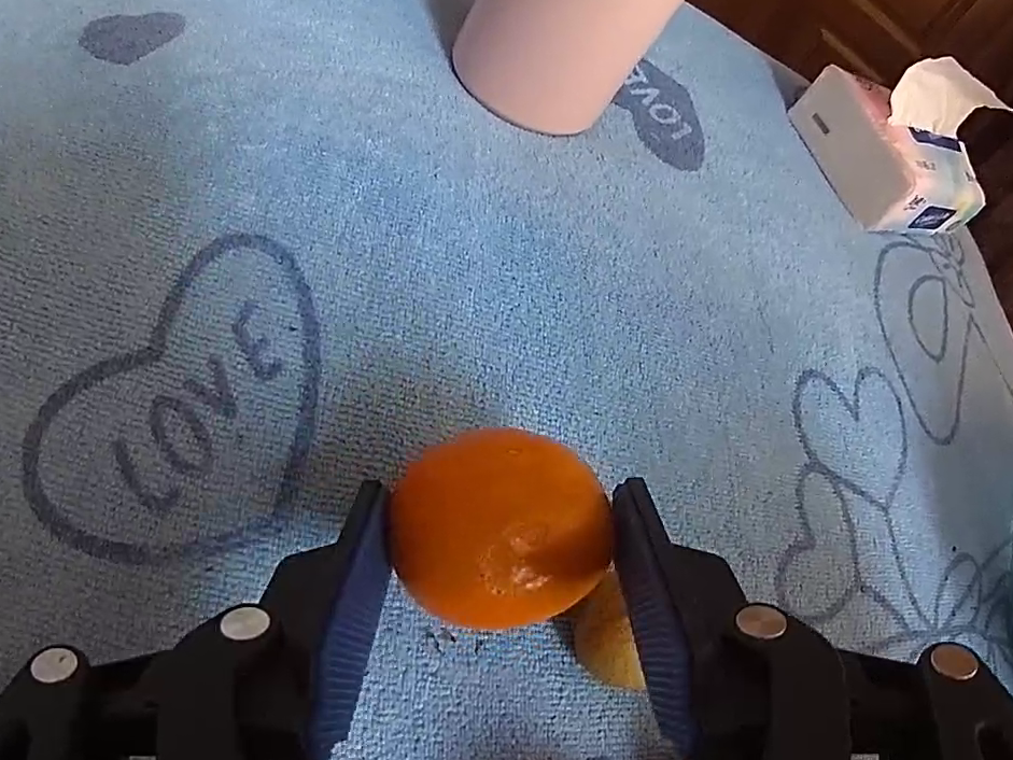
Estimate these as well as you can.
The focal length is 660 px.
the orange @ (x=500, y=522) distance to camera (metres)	0.11
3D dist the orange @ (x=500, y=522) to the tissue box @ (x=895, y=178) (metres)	0.31
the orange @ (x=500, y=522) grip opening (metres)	0.04
